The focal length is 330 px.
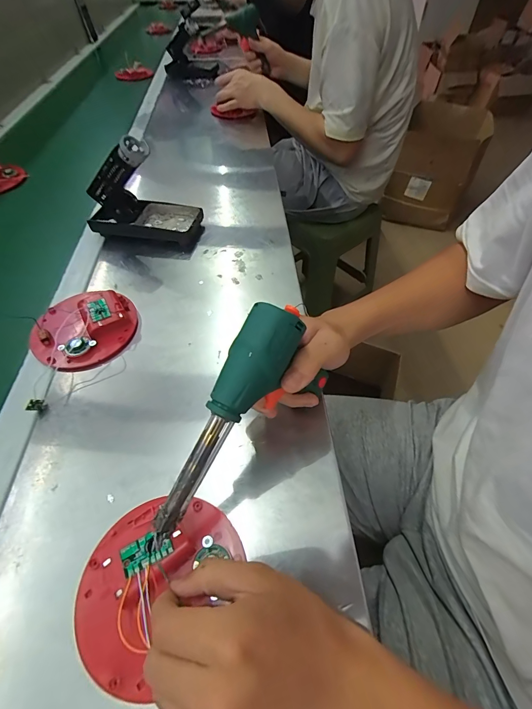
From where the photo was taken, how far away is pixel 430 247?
6.076ft

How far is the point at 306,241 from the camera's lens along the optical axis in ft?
3.473

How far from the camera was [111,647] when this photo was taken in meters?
0.230

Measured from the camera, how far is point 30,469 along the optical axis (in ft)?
1.028

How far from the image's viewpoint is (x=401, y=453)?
1.479 ft

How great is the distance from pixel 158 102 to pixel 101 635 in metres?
1.248

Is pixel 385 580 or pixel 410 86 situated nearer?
pixel 385 580

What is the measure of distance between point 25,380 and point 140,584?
26.4cm

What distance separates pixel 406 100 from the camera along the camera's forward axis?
798 mm

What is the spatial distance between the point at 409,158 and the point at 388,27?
47.58 inches

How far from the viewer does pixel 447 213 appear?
71.44 inches

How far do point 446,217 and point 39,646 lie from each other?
7.223 feet

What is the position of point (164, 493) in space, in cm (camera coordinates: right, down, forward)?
(-8.8, 12.2, 29.2)

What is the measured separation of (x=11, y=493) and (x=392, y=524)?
0.437 metres

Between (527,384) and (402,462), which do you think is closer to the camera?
(527,384)

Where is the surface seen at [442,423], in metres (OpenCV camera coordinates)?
(0.241, 0.093, 0.440)

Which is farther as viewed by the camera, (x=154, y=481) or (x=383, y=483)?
(x=383, y=483)

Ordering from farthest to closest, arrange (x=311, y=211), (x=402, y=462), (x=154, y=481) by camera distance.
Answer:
1. (x=311, y=211)
2. (x=402, y=462)
3. (x=154, y=481)

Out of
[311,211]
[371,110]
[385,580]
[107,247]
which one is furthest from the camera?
[311,211]

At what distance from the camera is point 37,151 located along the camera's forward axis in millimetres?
980

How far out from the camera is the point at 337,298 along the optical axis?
1.507 m

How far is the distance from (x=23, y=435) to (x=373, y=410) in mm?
442

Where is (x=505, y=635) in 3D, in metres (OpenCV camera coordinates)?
(0.205, 0.239, 0.276)
